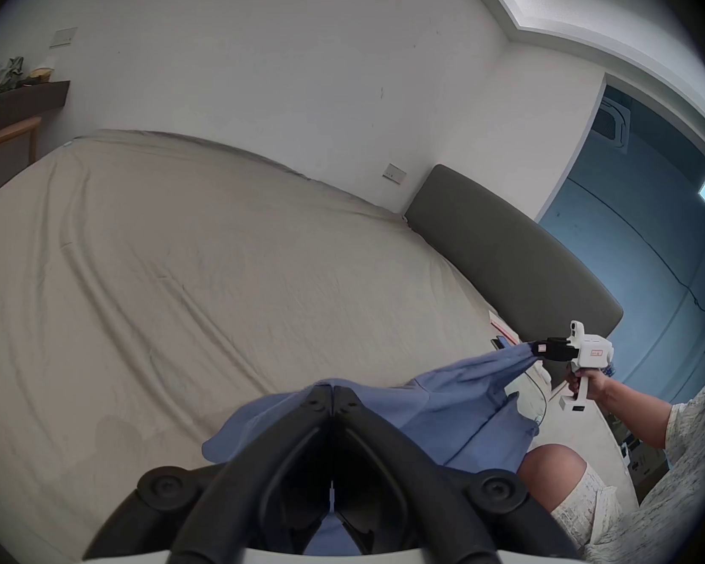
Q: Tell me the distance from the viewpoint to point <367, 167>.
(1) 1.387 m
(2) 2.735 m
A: 1
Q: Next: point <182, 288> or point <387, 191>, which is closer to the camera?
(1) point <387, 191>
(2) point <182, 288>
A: 2
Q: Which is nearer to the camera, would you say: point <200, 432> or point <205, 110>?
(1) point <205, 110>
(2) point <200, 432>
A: 2
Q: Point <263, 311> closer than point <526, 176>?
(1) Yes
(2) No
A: 1
